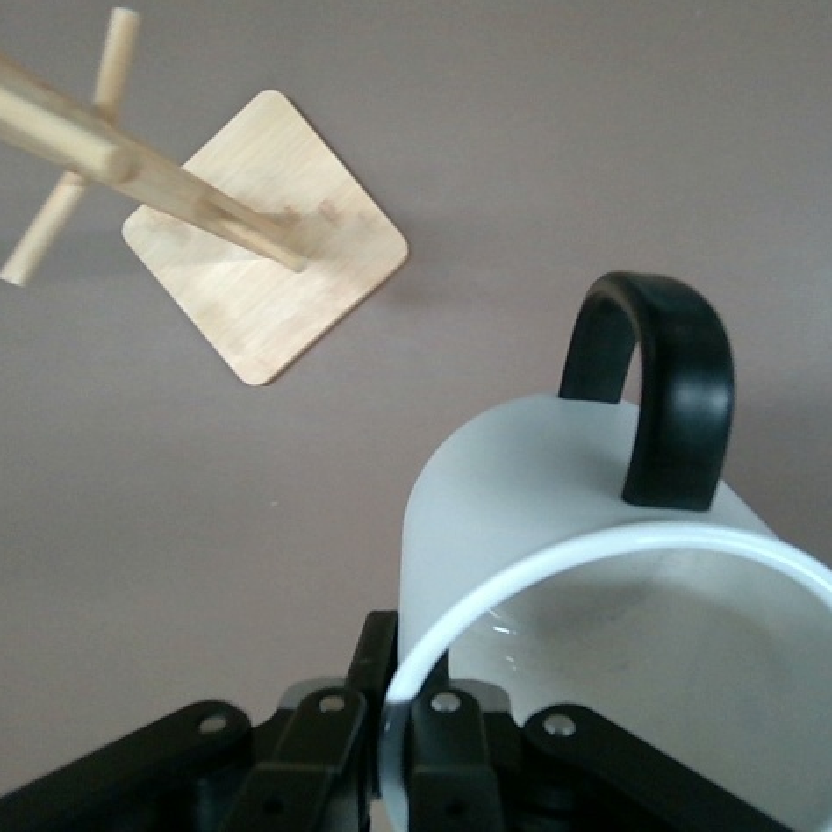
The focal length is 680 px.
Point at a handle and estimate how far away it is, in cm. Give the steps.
Pixel: (631, 309)
Opposite edges: (626, 500), (670, 280)
Apparent size = √((670 - 626)² + (500 - 280)²) = 224 px
Physical size ≈ 4.0 cm
Depth = focal length · physical size / apparent size = 680 · 4.0 / 224 = 12.1 cm
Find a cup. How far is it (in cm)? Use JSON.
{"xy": [650, 604], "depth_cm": 19.5}
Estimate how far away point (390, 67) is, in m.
0.49
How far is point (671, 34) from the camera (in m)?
0.48
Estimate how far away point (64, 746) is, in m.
0.55
